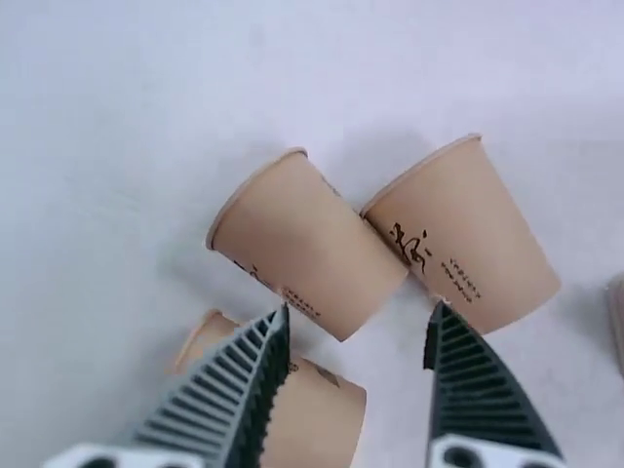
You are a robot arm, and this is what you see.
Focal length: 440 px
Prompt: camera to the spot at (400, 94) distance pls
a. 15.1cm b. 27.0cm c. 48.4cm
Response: b.

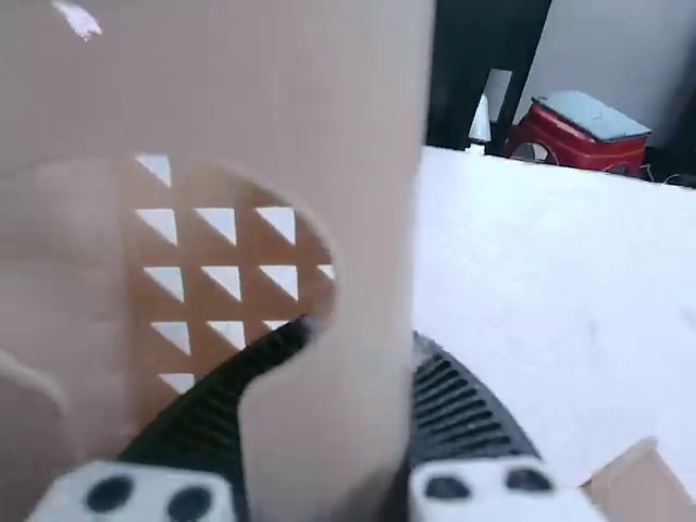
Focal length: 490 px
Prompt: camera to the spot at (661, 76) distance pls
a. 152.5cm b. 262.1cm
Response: a.

